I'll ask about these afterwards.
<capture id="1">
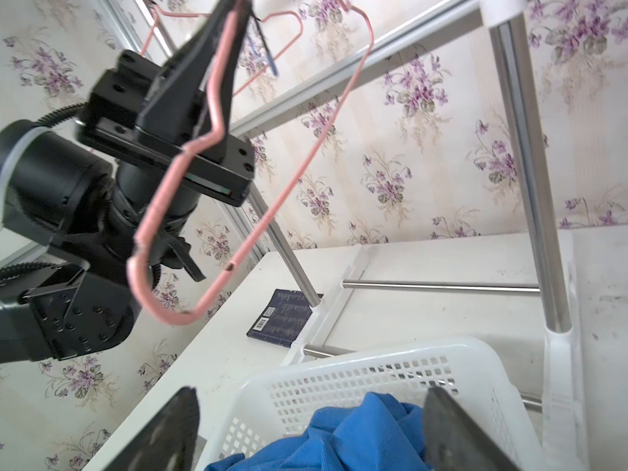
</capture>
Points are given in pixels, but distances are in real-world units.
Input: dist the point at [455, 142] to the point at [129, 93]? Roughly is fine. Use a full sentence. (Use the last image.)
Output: Measured in 3D, the distance from the point at [455, 142] to the point at [129, 93] is 56 cm.
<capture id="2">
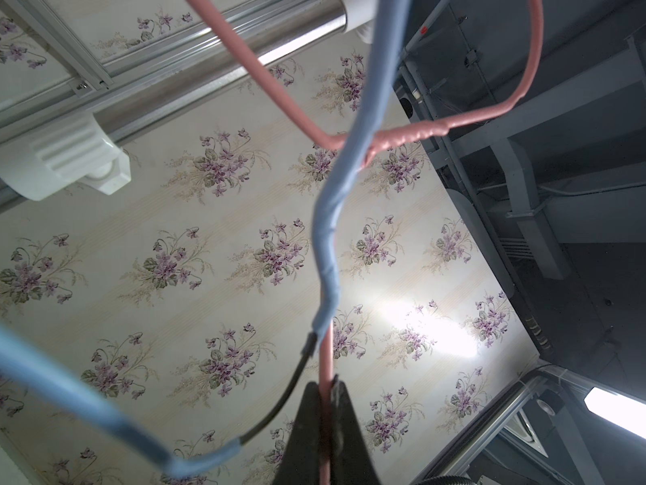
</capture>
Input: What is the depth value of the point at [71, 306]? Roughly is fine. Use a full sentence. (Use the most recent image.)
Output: The z-distance from the camera to the point at [71, 306] is 50 cm.
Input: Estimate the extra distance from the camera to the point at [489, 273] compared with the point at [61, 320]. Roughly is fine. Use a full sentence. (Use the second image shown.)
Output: Measured from the camera, the point at [489, 273] sits behind the point at [61, 320] by 23 cm.
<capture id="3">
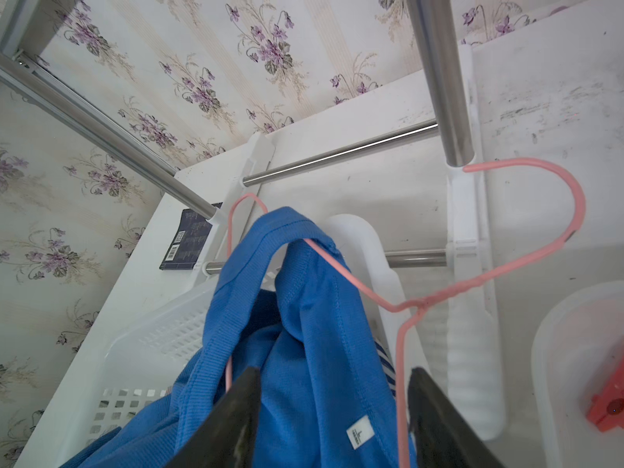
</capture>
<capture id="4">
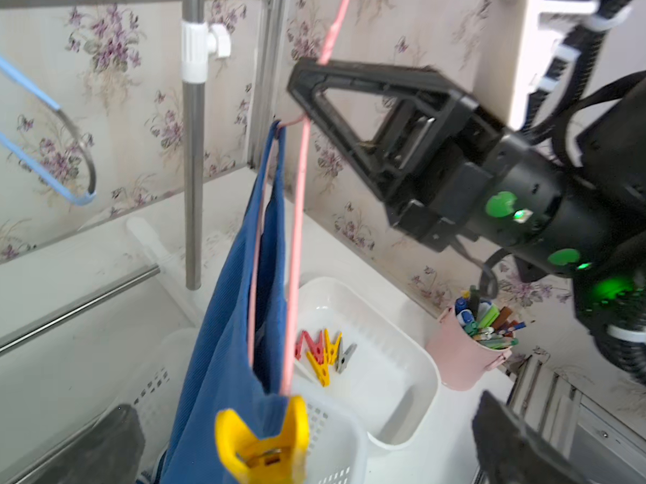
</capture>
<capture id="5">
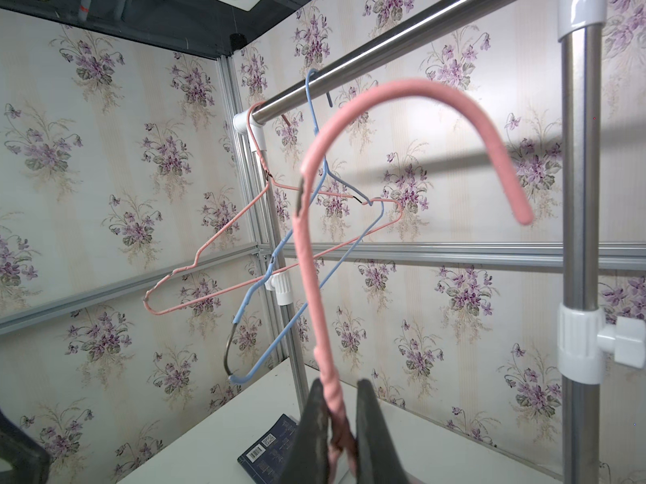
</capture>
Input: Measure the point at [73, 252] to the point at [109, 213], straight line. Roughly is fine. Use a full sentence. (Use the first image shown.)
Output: The vector from the point at [73, 252] to the point at [109, 213] has a length of 4 cm.
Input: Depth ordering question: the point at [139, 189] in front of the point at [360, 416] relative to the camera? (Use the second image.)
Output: yep
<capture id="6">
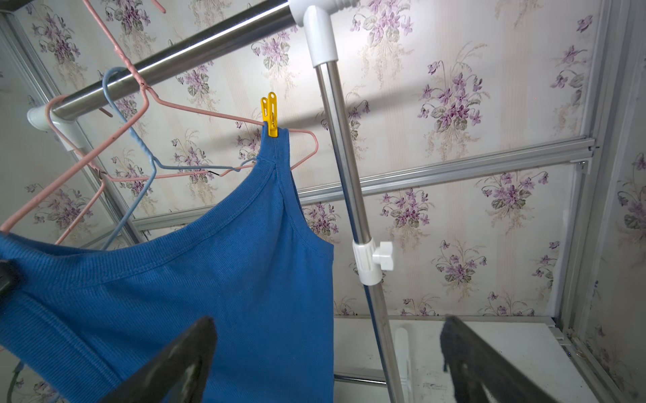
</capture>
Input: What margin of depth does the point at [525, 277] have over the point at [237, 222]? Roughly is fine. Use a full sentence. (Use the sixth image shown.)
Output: Relative to the camera, the point at [525, 277] is deeper than the point at [237, 222] by 29 cm.
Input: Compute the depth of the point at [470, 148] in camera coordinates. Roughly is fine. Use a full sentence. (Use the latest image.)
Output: The camera is separated from the point at [470, 148] by 47 cm.
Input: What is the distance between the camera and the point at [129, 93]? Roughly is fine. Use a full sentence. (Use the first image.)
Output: The camera depth at the point at [129, 93] is 18 cm.
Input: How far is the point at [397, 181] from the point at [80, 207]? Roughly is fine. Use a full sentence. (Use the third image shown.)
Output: The point at [397, 181] and the point at [80, 207] sit about 78 cm from each other.
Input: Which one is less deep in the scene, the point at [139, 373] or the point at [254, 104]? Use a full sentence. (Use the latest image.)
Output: The point at [139, 373] and the point at [254, 104] differ in depth, and the closer of them is the point at [139, 373].
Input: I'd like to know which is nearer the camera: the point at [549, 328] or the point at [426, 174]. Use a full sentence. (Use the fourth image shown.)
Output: Between the point at [549, 328] and the point at [426, 174], the one closer to the camera is the point at [426, 174].
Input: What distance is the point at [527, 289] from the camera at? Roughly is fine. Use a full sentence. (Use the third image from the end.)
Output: Looking through the camera, the point at [527, 289] is about 65 cm away.
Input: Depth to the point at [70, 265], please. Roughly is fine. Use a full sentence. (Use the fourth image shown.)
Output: Along the camera's viewing axis, the point at [70, 265] is 59 cm out.
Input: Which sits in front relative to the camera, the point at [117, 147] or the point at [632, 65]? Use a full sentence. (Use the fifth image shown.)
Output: In the comparison between the point at [117, 147] and the point at [632, 65], the closer to the camera is the point at [632, 65].
